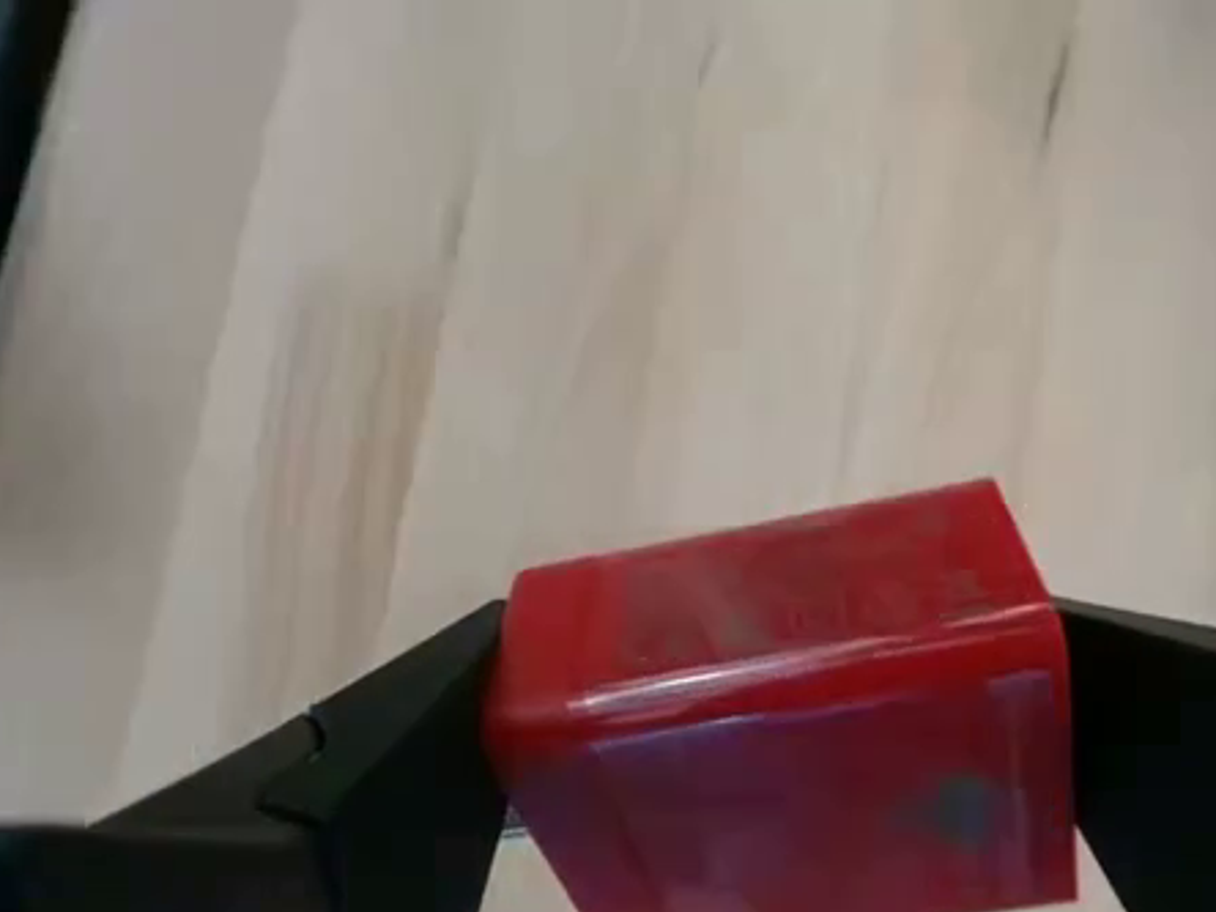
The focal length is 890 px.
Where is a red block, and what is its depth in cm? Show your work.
Location: (781, 710)
Opposite edges: (501, 771), (1066, 684)
Apparent span = √((1066 - 501)² + (771 - 684)²) = 572 px
Actual span ≈ 5.2 cm
Distance from the camera = focal length · actual span / apparent span = 890 · 5.2 / 572 = 8.1 cm
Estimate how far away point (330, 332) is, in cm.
19.5
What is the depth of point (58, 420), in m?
0.19
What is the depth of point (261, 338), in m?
0.19
